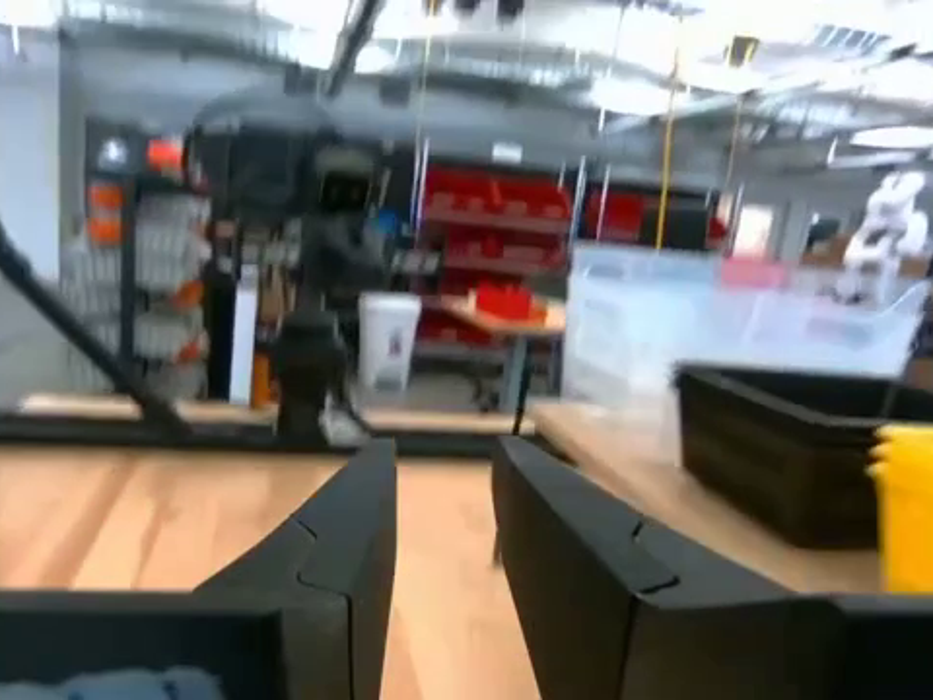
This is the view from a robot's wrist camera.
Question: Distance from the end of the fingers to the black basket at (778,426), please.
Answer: ~24.1 centimeters

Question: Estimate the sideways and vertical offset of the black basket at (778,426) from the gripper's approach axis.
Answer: 16.8 centimeters right / 7.4 centimeters down

